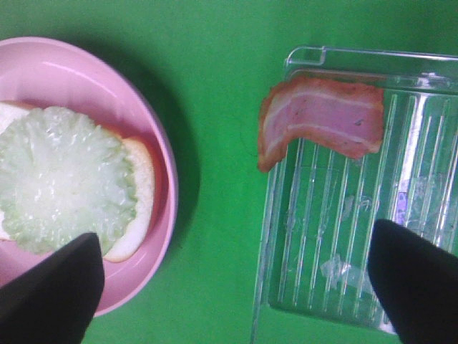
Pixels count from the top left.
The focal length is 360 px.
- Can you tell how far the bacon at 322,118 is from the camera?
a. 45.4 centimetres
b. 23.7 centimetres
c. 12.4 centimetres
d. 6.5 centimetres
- b. 23.7 centimetres
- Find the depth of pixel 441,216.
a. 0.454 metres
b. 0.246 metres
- b. 0.246 metres
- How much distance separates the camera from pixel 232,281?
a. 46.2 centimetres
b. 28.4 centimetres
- b. 28.4 centimetres
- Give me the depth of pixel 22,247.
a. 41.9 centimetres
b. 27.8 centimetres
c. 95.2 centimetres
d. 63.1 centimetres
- b. 27.8 centimetres
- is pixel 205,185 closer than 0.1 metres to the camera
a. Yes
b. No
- b. No
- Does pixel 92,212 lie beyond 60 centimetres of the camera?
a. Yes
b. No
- b. No
